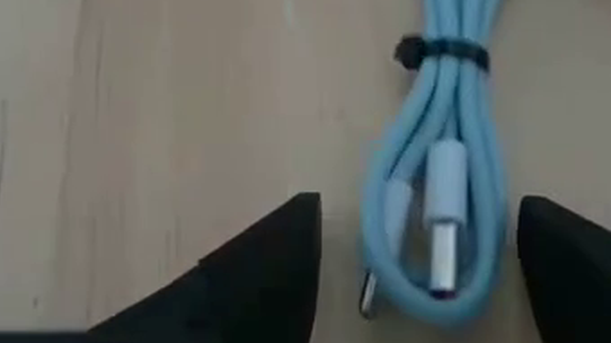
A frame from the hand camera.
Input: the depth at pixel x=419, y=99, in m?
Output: 0.108 meters
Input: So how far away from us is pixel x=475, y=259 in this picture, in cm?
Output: 10.3 centimeters
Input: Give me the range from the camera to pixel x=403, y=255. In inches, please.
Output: 4.3 inches
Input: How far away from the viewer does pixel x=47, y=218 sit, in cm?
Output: 12.9 centimeters
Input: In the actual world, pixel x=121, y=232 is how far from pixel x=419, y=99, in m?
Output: 0.066 meters
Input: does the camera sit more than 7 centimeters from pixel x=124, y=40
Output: yep
